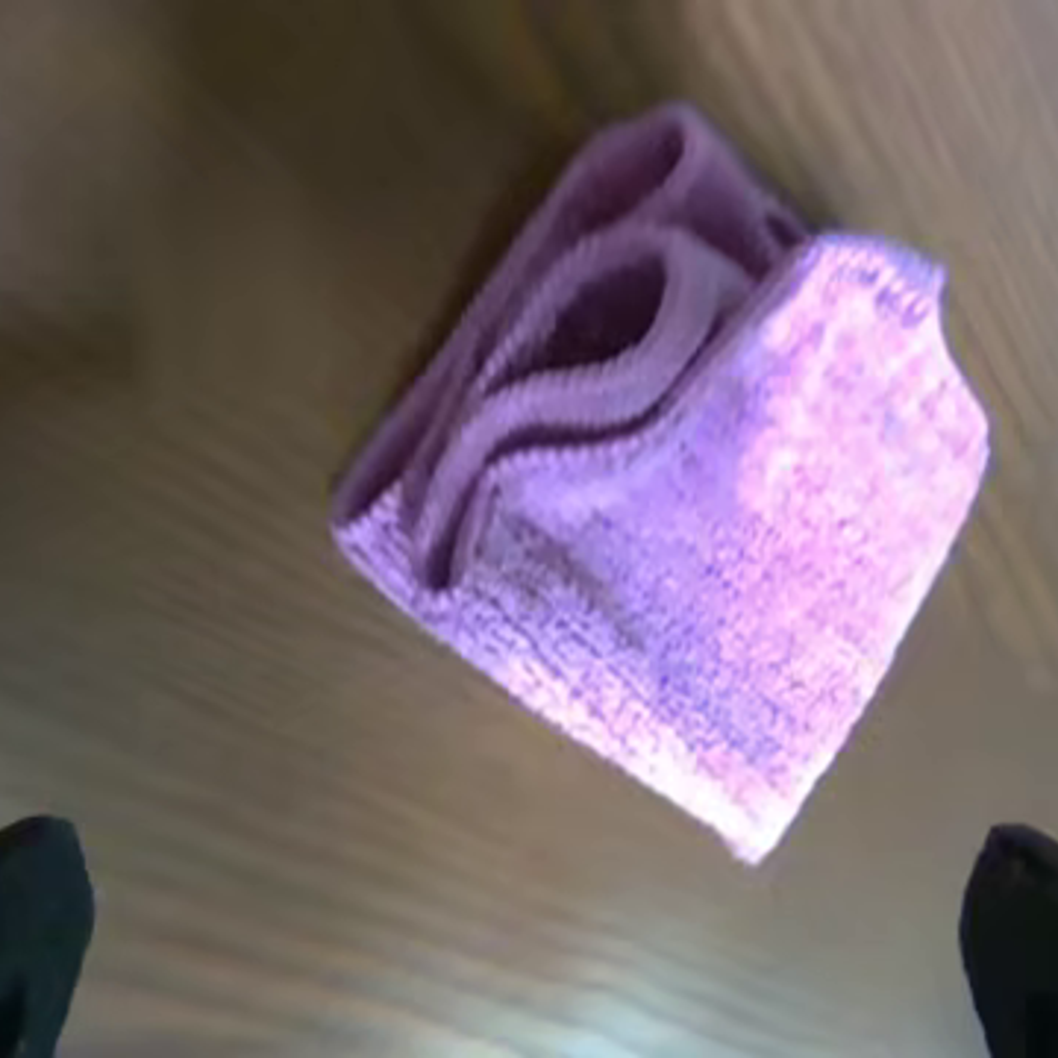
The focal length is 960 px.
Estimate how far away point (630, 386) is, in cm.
15.3
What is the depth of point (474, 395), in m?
0.158
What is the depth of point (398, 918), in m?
0.211
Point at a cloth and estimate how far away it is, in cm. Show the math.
Location: (739, 339)
Endpoints: (529, 704), (856, 236)
Size in the image = √((856 − 529)² + (704 − 236)²) = 571 px
Actual size ≈ 9.7 cm
Distance = focal length × actual size / size in the image = 960 × 9.7 / 571 = 16.3 cm
